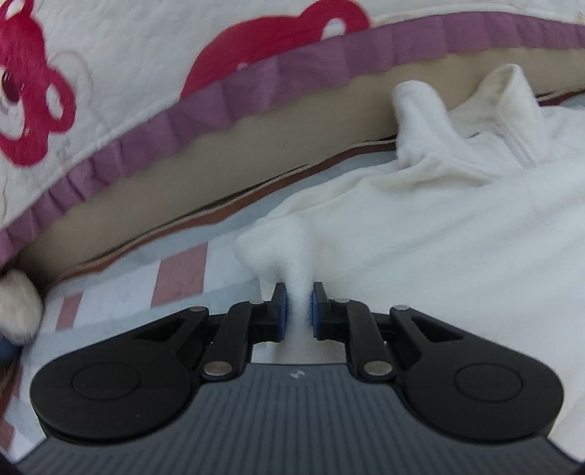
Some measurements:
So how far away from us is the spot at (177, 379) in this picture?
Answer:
5.5 centimeters.
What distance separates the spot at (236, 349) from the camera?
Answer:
7.1 centimeters.
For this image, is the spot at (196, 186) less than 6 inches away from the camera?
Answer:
No.
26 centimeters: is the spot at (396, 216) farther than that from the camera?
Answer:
No.
